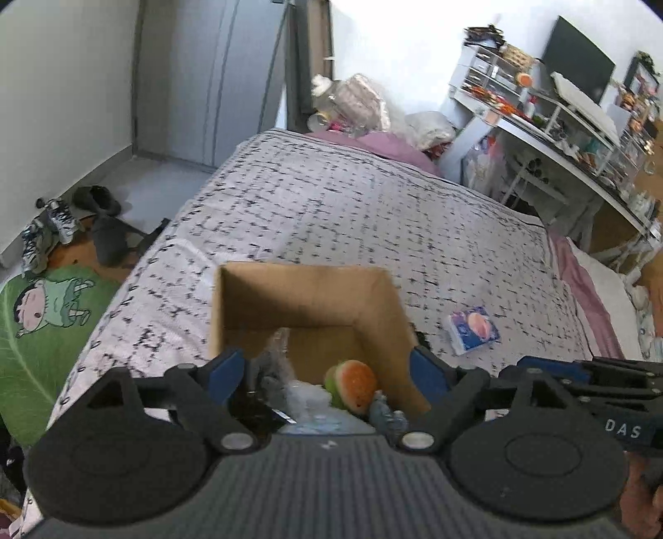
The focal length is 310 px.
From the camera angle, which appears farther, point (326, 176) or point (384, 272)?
point (326, 176)

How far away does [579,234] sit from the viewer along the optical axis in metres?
1.157

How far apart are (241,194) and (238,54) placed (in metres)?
0.950

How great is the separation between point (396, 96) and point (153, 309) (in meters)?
1.121

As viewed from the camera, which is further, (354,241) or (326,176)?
(326,176)

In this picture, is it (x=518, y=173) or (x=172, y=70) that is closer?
(x=518, y=173)

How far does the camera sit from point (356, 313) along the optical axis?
0.323m

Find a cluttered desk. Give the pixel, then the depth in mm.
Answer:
[560, 132], 830 mm

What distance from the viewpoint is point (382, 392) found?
27.6 cm

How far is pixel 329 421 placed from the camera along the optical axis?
0.203 meters

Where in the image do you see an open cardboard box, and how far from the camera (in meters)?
(306, 307), 0.301 meters

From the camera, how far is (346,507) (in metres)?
0.042

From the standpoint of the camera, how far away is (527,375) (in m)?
0.082

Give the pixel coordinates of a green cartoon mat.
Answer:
[45,314]

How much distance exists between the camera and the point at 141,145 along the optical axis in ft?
4.251

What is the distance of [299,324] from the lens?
0.319 m

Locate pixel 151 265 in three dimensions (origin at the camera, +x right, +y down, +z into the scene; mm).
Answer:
(-210, -14, 324)

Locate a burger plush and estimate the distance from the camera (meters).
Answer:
(352, 385), 0.259 meters

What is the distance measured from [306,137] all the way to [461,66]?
2.169 feet

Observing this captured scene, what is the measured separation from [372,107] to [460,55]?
1.558ft

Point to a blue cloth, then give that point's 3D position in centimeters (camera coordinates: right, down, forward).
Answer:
(386,412), at (4.7, 10.8, 22.6)

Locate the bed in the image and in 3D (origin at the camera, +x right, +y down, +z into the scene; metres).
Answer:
(352, 207), at (0.043, -0.120, 0.523)

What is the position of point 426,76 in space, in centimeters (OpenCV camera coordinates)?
(36.8, -74.5, 93.3)
